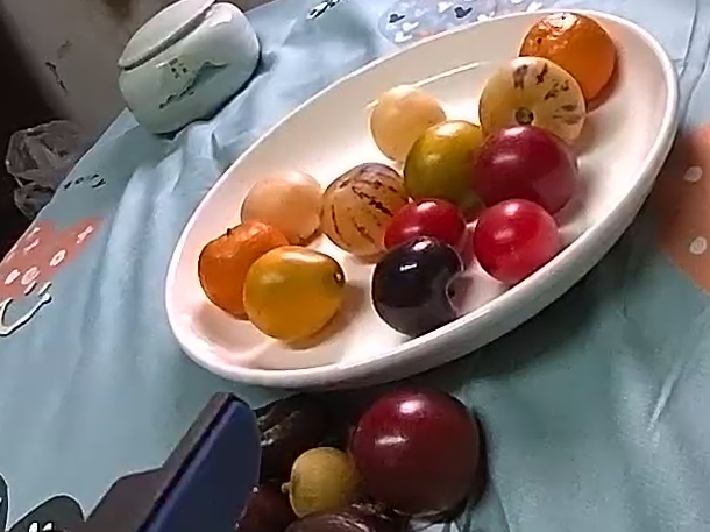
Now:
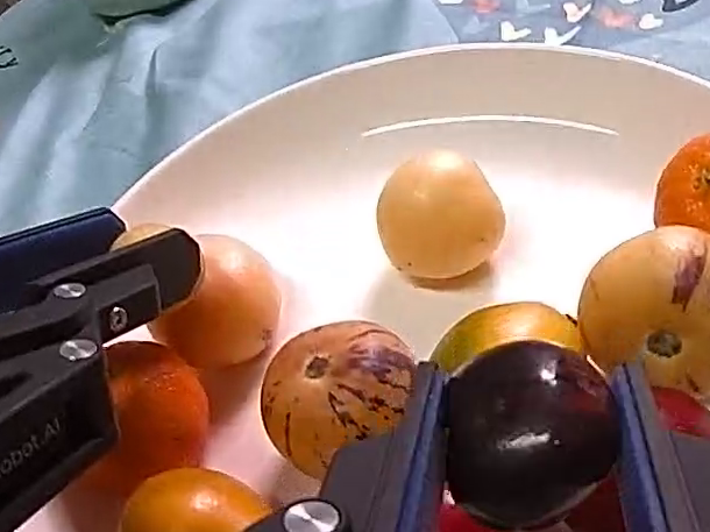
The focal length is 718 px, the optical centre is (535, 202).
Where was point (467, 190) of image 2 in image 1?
[416, 98]
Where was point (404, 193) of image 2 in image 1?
[381, 113]
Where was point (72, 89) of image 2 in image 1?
[158, 171]
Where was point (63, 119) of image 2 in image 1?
[158, 186]
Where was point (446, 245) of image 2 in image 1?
[409, 128]
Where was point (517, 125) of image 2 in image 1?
[450, 77]
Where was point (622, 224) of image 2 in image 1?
hidden
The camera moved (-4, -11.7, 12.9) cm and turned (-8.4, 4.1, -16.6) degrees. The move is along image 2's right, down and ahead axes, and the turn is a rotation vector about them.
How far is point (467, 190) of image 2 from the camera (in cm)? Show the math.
Same point in image 1: (416, 98)
Lens distortion: small
Without the rotation = (416, 98) rotated by (8.4, -4.1, 16.6) degrees = (410, -53)
Disparity in y = -53 - 190 = -243 px
Pixels from centre = -53 - 202 = -255 px
Depth = (focal length · move down - pixels from centre · move ahead) / disparity = (718 · (-11.7) - (-255) · 12.9) / (-243) = (-8400.6 - (-3289.5)) / (-243) = -5111.1 / (-243) = 21.0 cm
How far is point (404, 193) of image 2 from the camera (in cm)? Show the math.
Same point in image 1: (381, 113)
Lens distortion: small
Without the rotation = (381, 113) rotated by (8.4, -4.1, 16.6) degrees = (370, -48)
Disparity in y = -48 - 193 = -241 px
Pixels from centre = -48 - 202 = -250 px
Depth = (focal length · move down - pixels from centre · move ahead) / disparity = (718 · (-11.7) - (-250) · 12.9) / (-241) = (-8400.6 - (-3225)) / (-241) = -5175.6 / (-241) = 21.5 cm
